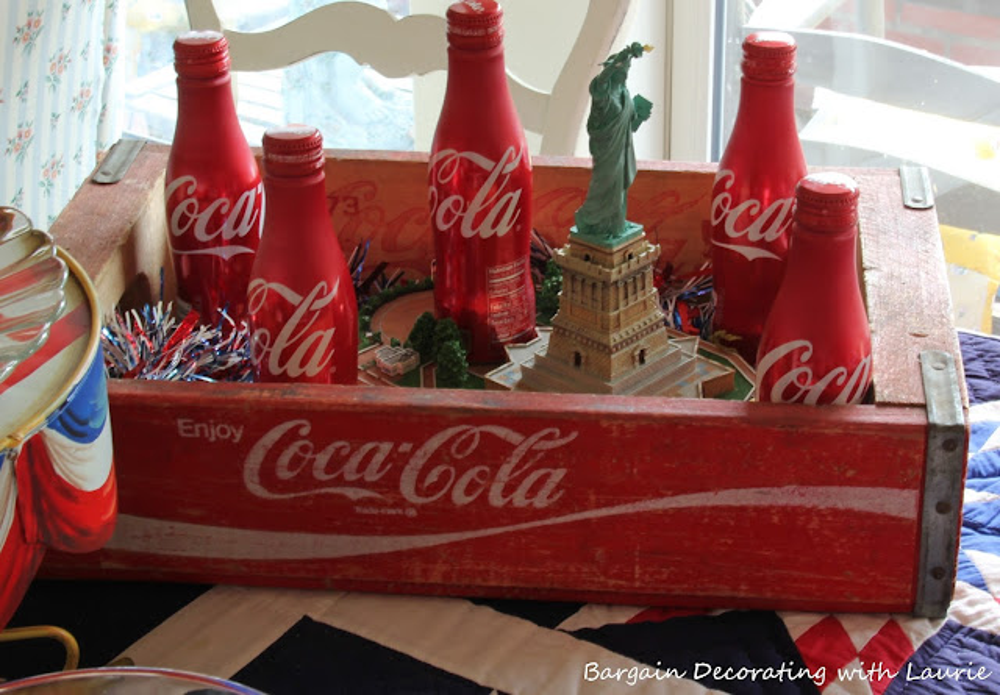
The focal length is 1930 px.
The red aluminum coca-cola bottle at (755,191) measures 4.6 cm across.
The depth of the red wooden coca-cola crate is 96.1 cm.
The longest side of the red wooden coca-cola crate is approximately 42.7 cm.
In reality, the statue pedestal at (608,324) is 8.4 cm wide.
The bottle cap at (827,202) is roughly 3.0 cm across.
